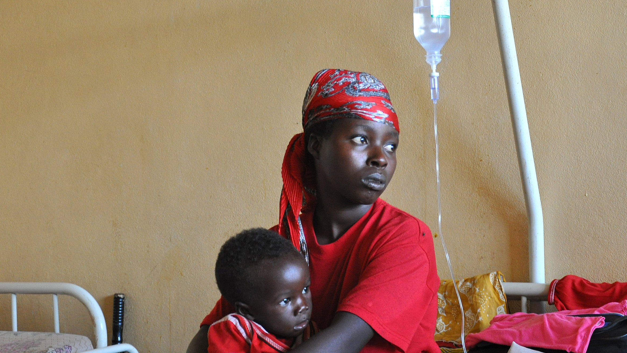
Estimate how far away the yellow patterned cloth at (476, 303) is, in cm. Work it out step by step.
Edge pixels: (437, 308), (508, 308)
Actual size ≈ 22.6 cm
Size in the image = 508 − 437 = 71 px
Focal length ≈ 680 px
Depth = focal length × actual size ÷ size in the image = 680 × 22.6 ÷ 71 = 216.5 cm
